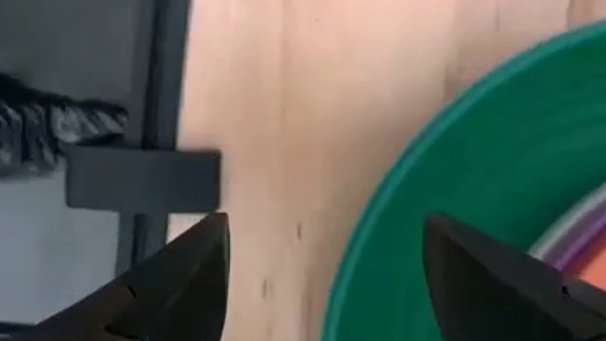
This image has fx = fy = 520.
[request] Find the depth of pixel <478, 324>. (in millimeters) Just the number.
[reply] 86
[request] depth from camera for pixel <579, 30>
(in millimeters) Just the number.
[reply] 176
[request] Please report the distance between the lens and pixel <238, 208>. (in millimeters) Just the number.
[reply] 209
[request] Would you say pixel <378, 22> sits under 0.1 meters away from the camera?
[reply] nope
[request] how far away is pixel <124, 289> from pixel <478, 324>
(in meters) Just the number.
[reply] 0.056
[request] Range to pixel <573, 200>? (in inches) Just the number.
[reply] 8.1
